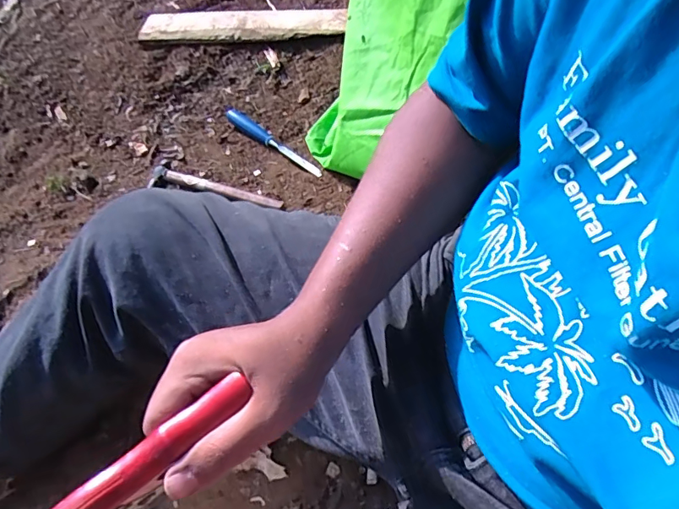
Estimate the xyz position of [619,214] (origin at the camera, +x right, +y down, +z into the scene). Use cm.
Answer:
(12.4, -1.8, 21.1)

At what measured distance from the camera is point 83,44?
3.768 ft

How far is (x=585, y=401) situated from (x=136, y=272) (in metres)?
0.382

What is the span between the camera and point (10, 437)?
516mm

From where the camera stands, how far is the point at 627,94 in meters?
0.200

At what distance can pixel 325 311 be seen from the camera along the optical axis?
30.6cm

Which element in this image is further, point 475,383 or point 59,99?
point 59,99

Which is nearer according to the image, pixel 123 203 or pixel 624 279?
pixel 624 279

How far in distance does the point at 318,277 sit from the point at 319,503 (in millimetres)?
322

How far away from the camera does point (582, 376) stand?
0.233 m

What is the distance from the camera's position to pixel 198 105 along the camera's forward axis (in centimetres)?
92.7

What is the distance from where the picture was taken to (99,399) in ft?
1.736

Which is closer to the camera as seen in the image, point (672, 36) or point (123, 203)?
point (672, 36)

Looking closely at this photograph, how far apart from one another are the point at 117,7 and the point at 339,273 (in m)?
1.212

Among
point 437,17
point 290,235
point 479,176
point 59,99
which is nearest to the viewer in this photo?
point 479,176

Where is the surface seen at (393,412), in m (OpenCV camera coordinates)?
(0.040, 0.114, 0.350)

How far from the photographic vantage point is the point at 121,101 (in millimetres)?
975

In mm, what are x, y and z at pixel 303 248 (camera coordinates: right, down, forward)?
(-32, -5, 431)

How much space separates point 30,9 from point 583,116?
1564mm

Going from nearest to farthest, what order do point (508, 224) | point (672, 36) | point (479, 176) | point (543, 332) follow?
point (672, 36) → point (543, 332) → point (508, 224) → point (479, 176)

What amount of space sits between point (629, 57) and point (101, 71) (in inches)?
43.88

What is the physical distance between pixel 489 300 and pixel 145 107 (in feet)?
2.871

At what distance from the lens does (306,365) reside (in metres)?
0.285
